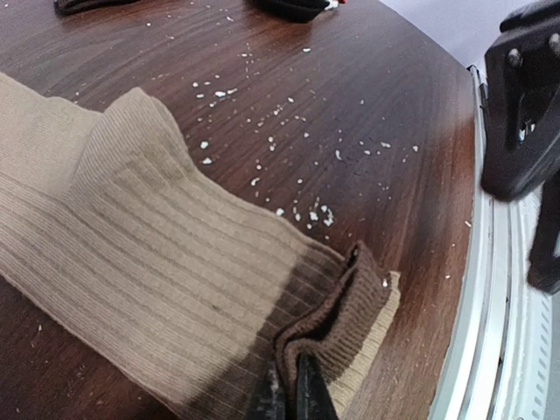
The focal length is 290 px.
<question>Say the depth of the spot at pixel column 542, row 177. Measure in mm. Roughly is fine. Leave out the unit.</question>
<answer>60</answer>
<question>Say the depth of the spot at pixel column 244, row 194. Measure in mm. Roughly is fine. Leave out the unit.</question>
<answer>129</answer>
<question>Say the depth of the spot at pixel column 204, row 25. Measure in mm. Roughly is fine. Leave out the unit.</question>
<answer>180</answer>
